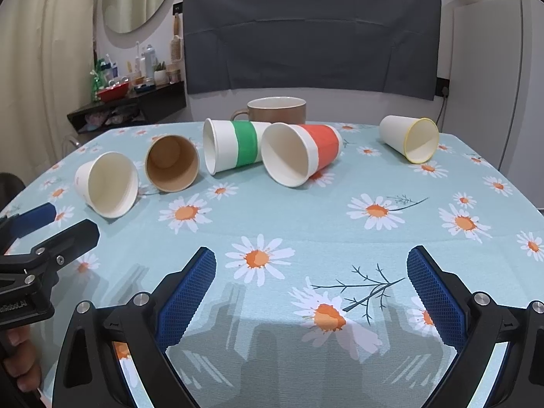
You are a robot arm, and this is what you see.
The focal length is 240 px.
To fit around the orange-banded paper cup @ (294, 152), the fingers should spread 9.4cm.
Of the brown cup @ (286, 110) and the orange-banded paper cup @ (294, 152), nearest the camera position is the orange-banded paper cup.
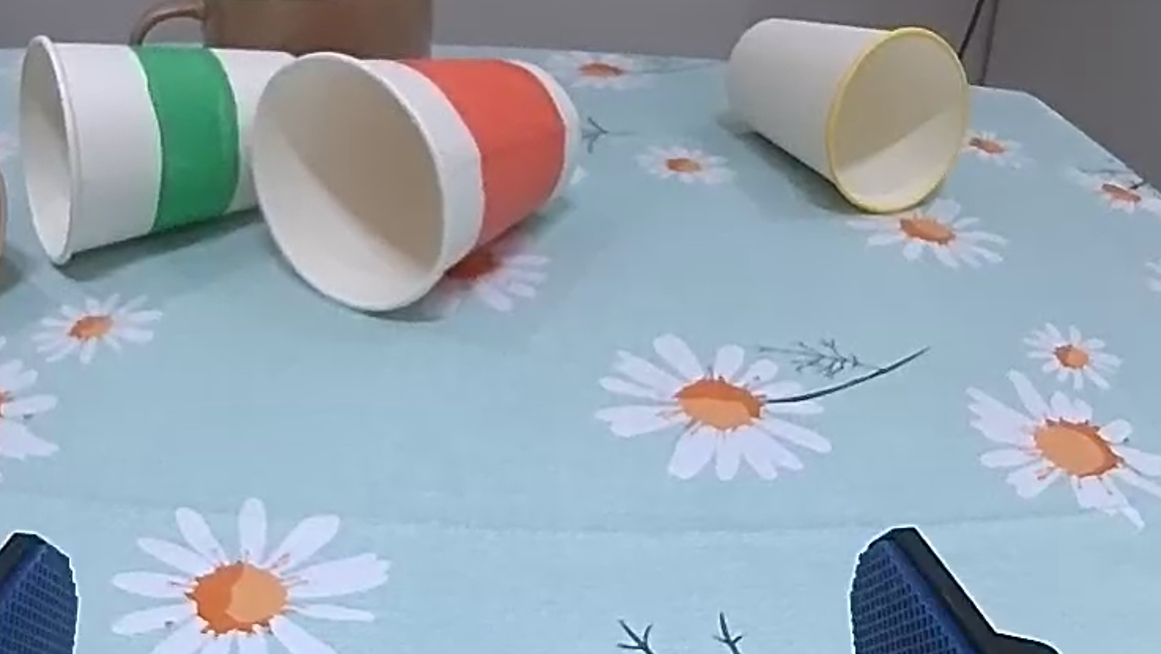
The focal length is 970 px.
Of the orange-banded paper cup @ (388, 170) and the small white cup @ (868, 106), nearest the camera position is the orange-banded paper cup.
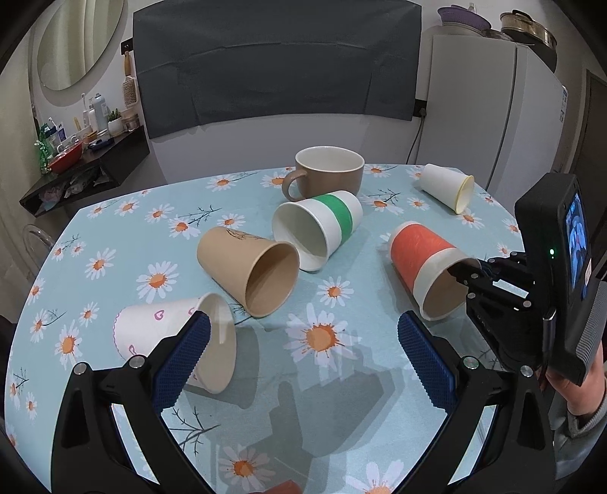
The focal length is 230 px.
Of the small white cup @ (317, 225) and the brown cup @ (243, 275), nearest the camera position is the brown cup.
